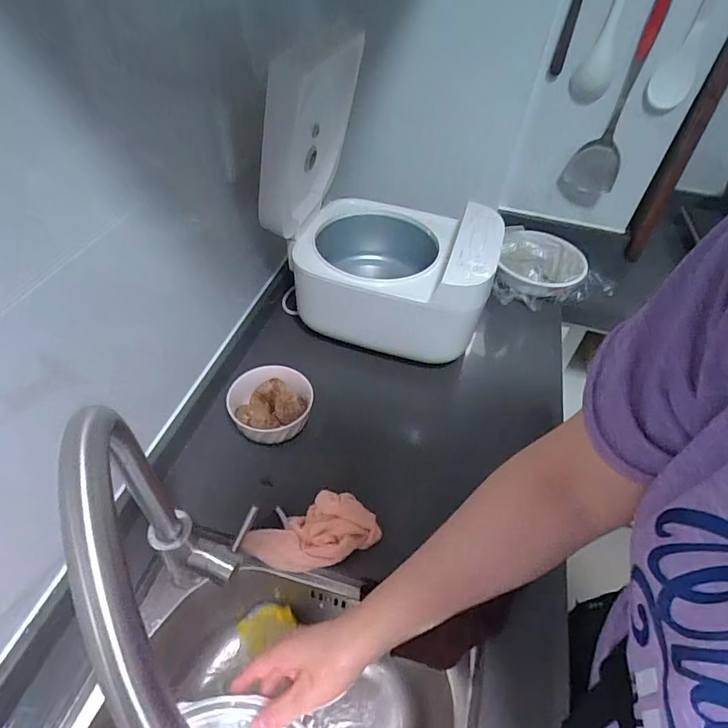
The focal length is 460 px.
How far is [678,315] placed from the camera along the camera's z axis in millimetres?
255

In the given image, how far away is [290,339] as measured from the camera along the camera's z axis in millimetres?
789

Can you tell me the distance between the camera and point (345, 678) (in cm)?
40.3

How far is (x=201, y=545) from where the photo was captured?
0.519 meters

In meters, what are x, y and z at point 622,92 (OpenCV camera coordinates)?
(0.440, -0.462, 0.789)

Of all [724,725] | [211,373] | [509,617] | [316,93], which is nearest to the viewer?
[724,725]

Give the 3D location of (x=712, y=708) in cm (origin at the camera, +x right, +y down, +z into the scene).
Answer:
(16.2, 16.0, 21.6)

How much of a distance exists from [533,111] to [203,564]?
0.820 m

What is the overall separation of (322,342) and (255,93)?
37.6 centimetres

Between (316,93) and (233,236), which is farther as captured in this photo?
(233,236)

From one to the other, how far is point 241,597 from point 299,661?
289 millimetres

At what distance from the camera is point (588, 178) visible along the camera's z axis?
94.2 centimetres

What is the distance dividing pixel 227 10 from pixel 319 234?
342mm

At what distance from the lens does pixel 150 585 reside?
53.8 cm

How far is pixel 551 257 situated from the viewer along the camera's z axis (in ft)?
2.908

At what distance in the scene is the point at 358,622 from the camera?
416 mm

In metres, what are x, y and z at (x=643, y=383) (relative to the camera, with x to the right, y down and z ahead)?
(0.171, 0.012, 0.284)

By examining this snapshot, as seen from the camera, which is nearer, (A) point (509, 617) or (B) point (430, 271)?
(A) point (509, 617)

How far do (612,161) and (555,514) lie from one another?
733mm

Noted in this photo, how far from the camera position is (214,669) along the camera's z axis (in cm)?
63.8

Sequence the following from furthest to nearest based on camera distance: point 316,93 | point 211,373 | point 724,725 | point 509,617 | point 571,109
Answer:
point 571,109
point 211,373
point 316,93
point 509,617
point 724,725

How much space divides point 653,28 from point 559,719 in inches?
37.07

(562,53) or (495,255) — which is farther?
(562,53)
